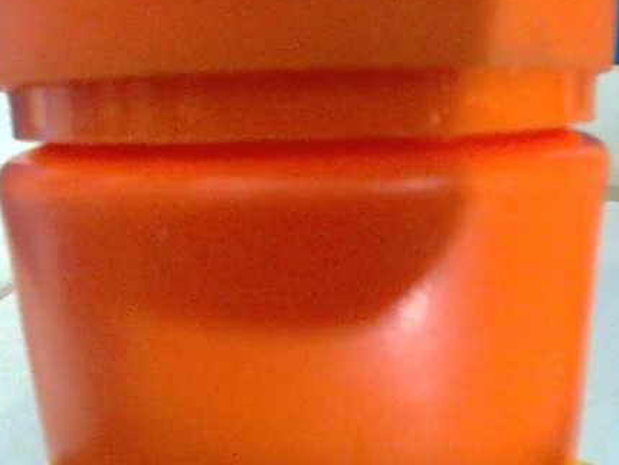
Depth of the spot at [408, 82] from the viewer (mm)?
Close to 45 mm.
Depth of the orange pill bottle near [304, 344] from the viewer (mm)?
Close to 46 mm.
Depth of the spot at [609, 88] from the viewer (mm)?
Close to 596 mm.
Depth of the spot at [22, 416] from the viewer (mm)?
Close to 418 mm.
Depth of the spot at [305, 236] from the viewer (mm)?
Close to 44 mm.
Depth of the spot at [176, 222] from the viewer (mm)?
Close to 45 mm.
